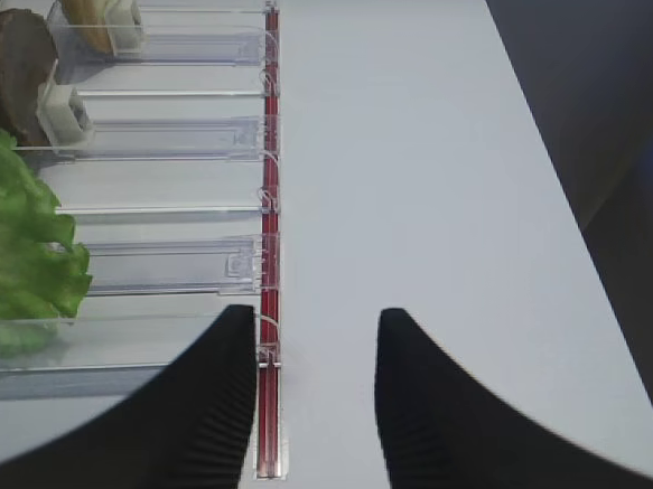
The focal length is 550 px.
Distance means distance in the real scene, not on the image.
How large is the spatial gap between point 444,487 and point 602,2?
2.381 feet

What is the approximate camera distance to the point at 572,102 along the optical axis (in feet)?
2.51

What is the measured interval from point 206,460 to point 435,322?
0.854 ft

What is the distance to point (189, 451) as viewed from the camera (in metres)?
0.06

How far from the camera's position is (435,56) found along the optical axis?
0.46m

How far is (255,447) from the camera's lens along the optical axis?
0.28m

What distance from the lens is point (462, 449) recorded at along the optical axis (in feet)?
0.22

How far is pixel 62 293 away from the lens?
272 millimetres

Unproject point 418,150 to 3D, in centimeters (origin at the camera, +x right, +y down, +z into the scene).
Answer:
(6.7, -6.9, 39.9)

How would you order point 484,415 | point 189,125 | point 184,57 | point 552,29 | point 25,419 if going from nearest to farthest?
point 484,415, point 25,419, point 189,125, point 184,57, point 552,29

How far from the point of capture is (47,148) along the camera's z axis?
1.168 ft

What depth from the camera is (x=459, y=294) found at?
0.33 metres

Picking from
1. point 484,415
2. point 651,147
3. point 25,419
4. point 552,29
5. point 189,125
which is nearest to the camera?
point 484,415

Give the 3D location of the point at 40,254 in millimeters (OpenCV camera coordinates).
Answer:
(-135, 5, 261)

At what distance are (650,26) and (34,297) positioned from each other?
73.1cm

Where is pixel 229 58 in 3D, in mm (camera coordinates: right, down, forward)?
(-81, -155, 449)

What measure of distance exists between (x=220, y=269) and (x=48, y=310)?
0.10m

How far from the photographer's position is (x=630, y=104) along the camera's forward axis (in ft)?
2.53

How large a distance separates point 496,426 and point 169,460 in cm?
4.1

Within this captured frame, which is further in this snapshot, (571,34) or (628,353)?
(571,34)

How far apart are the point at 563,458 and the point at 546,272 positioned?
0.30 m

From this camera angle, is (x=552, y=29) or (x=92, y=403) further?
(x=552, y=29)

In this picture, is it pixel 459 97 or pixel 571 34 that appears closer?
pixel 459 97
